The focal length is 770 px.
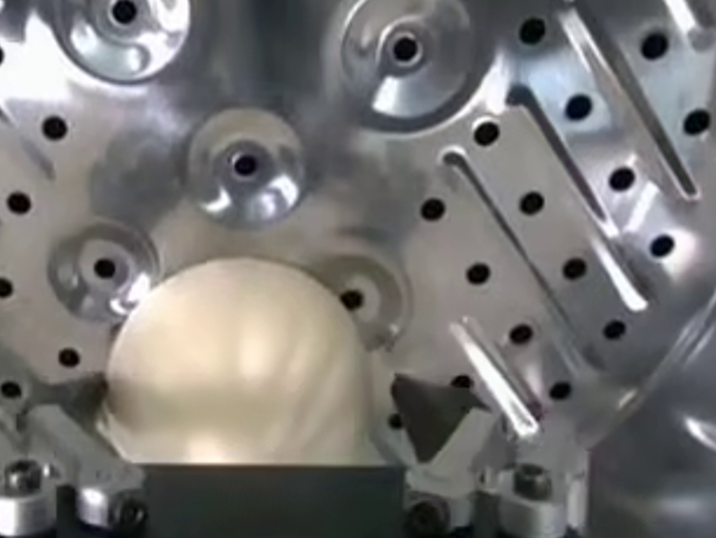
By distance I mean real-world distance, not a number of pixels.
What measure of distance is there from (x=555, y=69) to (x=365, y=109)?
0.049 meters

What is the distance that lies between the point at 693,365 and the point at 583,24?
0.104 meters

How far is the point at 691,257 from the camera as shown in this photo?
0.235 meters

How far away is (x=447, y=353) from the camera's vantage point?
24.4cm

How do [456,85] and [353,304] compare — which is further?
[353,304]

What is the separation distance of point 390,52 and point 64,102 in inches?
3.39

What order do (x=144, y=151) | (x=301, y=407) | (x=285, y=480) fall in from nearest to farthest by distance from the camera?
(x=285, y=480)
(x=144, y=151)
(x=301, y=407)

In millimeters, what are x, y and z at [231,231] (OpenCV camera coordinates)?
(-36, -10, 213)

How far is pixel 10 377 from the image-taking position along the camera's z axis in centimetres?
23.5

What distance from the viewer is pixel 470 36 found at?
0.199m

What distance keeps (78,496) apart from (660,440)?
17.1 cm

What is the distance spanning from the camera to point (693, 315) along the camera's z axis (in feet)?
0.795

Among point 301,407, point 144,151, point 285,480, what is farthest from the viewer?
point 301,407

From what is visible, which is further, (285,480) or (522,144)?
(522,144)

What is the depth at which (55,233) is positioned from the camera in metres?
0.207

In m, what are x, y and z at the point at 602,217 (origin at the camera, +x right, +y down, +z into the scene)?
(0.066, -0.015, 0.227)

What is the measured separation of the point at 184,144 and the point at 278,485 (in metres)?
0.092

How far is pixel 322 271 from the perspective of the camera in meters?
0.222

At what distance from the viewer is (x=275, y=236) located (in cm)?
21.5

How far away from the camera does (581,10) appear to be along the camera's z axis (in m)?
0.201

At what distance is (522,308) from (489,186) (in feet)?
0.133

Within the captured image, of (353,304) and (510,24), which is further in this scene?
(353,304)

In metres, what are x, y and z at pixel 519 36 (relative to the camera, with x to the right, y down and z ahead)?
(0.041, -0.060, 0.205)
